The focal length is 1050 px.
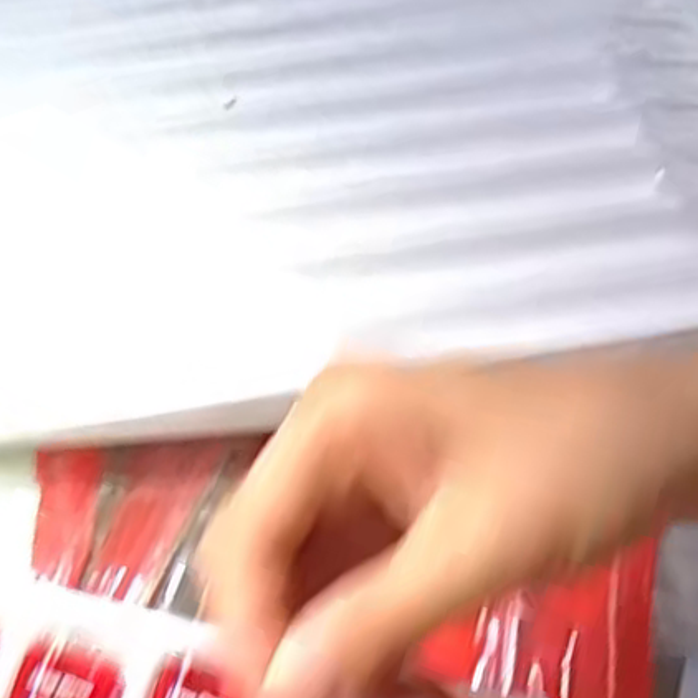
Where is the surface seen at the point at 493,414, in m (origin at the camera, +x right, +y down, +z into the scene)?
(0.031, 0.014, 0.223)

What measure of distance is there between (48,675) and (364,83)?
255mm

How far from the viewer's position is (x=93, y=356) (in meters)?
0.39

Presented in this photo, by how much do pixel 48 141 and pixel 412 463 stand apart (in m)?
0.27

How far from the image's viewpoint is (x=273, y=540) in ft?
0.75

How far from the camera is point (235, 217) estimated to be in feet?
1.33

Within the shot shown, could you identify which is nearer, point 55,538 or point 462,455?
point 462,455

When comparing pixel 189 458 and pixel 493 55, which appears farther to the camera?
pixel 493 55

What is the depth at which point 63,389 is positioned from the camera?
1.251 feet

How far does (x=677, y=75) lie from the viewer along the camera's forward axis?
1.344 ft

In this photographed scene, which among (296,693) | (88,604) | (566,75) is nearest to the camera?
(296,693)

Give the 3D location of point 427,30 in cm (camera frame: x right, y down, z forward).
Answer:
(3.3, -13.4, 43.9)

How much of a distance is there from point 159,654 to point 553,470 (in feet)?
0.54

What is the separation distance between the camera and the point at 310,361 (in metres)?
0.38

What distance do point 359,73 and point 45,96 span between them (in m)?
0.13

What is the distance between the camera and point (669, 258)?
37.6cm

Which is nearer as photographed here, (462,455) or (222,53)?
(462,455)

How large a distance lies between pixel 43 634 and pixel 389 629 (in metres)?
0.16

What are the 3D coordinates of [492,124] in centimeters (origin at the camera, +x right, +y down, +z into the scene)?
(5.6, -8.9, 41.4)

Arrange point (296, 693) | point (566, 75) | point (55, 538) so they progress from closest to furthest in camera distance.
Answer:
point (296, 693), point (55, 538), point (566, 75)

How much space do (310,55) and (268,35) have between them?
0.073ft

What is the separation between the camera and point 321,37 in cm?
44.5

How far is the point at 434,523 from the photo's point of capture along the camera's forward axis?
221mm
